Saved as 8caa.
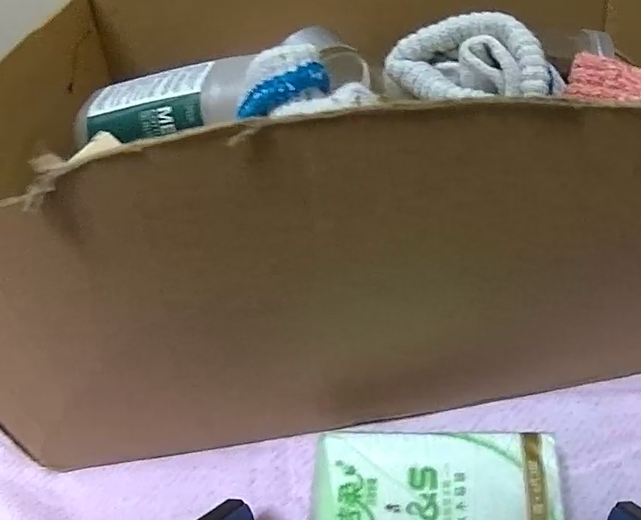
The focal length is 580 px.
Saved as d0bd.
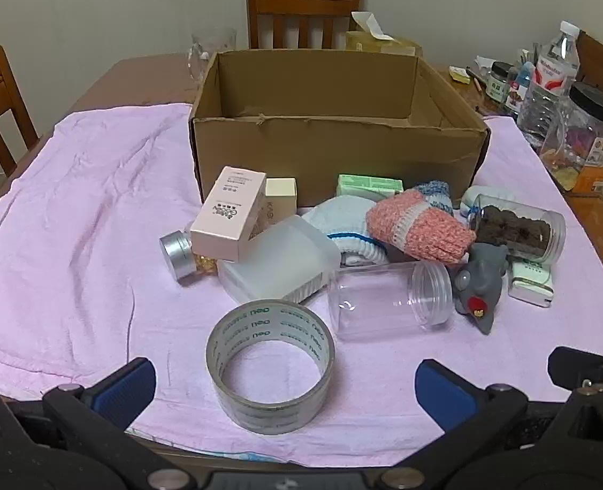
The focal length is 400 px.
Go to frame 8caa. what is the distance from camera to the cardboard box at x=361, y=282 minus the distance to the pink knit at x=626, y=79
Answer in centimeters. -6.2 cm
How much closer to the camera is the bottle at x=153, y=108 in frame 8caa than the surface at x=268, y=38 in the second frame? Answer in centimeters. 100.3 cm
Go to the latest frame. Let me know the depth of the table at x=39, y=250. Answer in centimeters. 35.1 cm
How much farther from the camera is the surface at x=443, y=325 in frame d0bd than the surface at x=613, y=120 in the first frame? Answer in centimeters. 22.1 cm
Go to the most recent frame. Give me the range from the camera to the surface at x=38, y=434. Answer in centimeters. 7.5 cm
